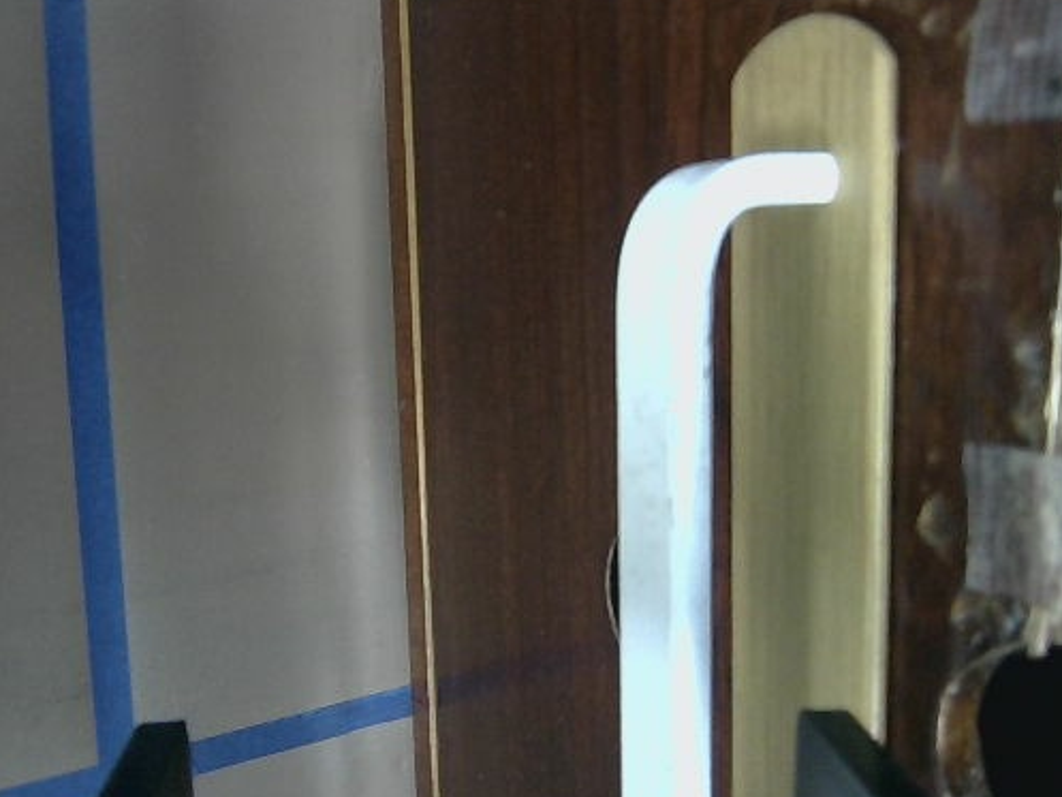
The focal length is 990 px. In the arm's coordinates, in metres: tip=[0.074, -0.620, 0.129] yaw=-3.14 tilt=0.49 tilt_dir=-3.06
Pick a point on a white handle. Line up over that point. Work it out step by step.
White handle: pixel (682, 219)
Going straight down, the gripper lands at: (236, 562)
Error right in the picture ≈ 0.017 m
Error up in the picture ≈ 0.081 m
Picture right, in the arm's axes = (cos(yaw), sin(yaw)) = (cos(-3.14), sin(-3.14)) = (-1.000, -0.002)
Picture up, in the arm's axes = (-sin(yaw), cos(yaw)) = (0.002, -1.000)
Move = error right · picture right + error up · picture up = 0.017 · (-1.000, -0.002) + 0.081 · (0.002, -1.000) = (-0.017, -0.081) m
New position = tip + move = (0.074, -0.620) + (-0.017, -0.081) = (0.057, -0.701) m
Length of the move = √((-0.017)² + (-0.081)²) = 0.083 m
Lined up before moving (within 0.02 m)? 0.083 ≥ 0.02, so no
